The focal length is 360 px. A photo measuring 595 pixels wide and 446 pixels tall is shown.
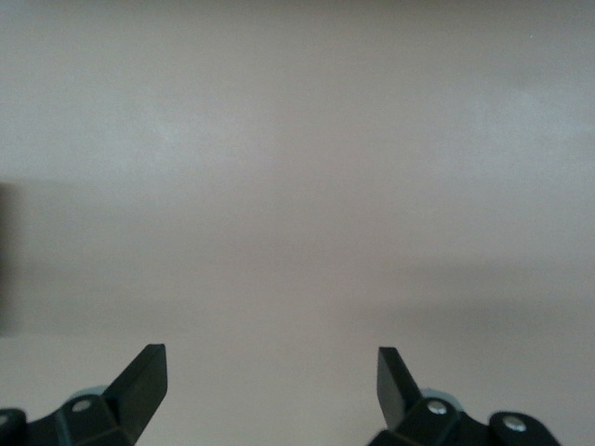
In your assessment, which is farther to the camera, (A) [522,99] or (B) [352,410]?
(B) [352,410]

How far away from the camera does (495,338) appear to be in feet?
1.815

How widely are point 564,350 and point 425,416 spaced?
1.971ft

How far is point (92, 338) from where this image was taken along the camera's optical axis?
58.4 centimetres

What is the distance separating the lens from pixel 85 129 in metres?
0.553

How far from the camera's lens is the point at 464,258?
54.5 cm

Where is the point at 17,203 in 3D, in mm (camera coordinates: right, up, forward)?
(-452, 34, 569)

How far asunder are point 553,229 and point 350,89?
37.0 cm

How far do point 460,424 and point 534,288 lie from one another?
1.783ft

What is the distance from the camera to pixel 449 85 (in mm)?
522

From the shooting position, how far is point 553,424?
560 millimetres

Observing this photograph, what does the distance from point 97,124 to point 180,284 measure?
28.1 cm

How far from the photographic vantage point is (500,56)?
1.690 feet

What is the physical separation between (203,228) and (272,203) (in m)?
0.115

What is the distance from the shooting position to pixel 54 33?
541 mm

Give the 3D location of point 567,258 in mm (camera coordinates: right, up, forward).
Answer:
(404, -52, 538)

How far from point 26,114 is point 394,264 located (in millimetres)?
616

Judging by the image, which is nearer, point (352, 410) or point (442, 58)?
point (442, 58)

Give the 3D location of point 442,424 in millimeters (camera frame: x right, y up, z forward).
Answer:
(39, -55, 98)

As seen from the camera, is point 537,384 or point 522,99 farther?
point 537,384

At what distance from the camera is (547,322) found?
1.797 ft
